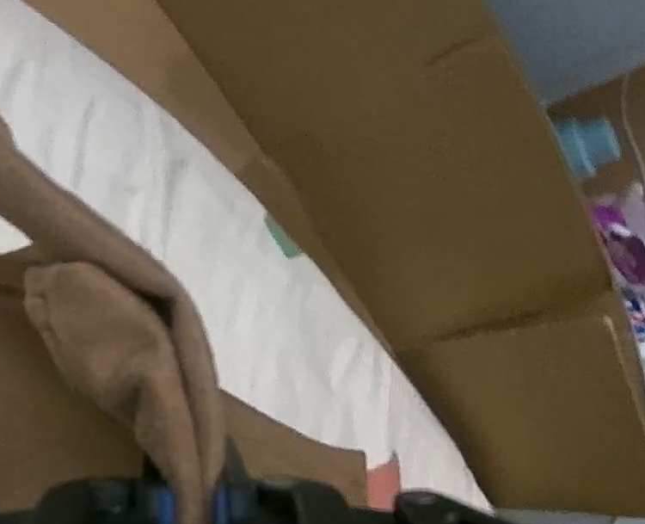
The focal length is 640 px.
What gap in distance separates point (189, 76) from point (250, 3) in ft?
0.244

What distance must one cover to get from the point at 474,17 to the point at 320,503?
355 mm

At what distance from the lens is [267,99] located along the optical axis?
0.472 metres

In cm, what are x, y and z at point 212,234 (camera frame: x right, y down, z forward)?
(-7.1, -1.8, 40.8)

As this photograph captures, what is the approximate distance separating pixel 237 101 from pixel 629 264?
336 millimetres

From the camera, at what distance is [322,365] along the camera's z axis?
45.9 centimetres

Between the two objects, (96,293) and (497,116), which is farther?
(497,116)

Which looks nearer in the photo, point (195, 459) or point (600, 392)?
point (195, 459)

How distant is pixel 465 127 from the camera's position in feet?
1.374

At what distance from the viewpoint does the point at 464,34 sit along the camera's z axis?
38.4 centimetres

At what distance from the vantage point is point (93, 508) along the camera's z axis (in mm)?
88

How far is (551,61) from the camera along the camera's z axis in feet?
1.361

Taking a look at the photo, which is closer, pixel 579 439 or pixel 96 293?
pixel 96 293

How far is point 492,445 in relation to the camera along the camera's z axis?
555 millimetres

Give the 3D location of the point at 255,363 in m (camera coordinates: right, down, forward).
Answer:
(-0.043, 0.066, 0.408)

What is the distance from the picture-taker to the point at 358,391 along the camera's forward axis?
0.481 m

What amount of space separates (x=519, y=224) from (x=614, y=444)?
0.203 metres

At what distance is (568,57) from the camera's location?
410 millimetres

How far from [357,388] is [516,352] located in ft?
0.432

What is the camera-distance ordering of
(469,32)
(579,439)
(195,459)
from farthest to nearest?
(579,439), (469,32), (195,459)

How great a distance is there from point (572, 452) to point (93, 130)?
45.3cm

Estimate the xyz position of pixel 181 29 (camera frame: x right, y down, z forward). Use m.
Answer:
(-0.103, -0.183, 0.466)

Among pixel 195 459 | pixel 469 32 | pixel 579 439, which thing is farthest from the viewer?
pixel 579 439
